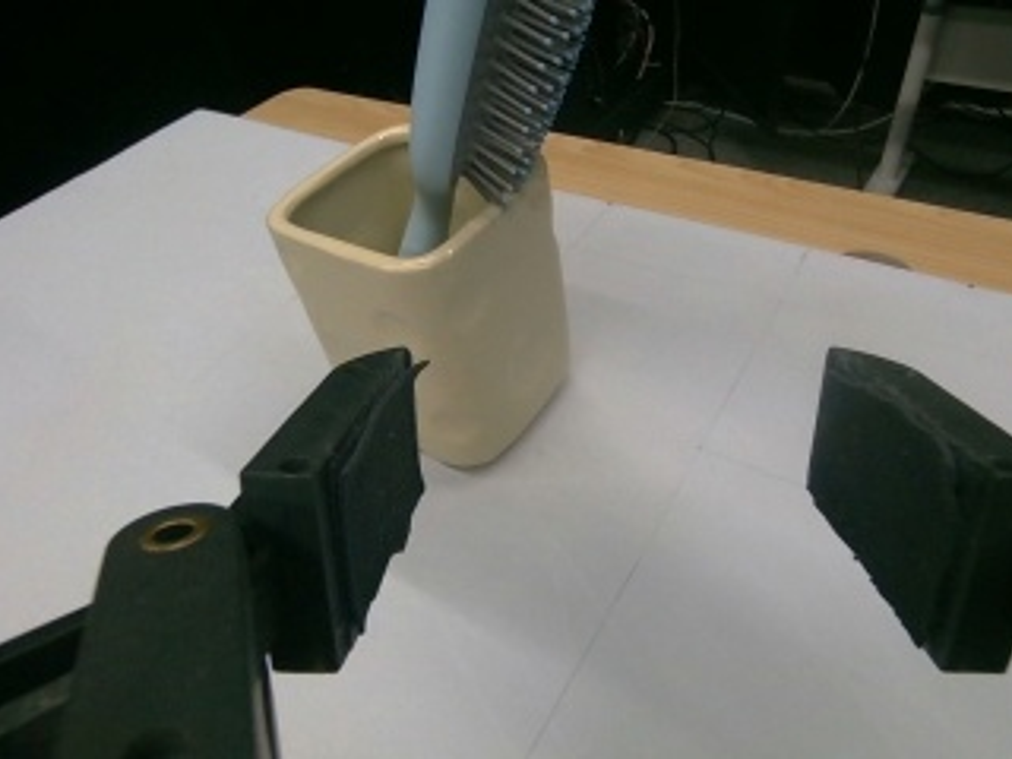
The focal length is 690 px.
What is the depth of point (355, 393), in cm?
8.7
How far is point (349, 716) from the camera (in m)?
0.221
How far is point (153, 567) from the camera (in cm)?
6.2
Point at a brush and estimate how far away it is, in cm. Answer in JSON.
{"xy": [501, 45], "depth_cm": 18.6}
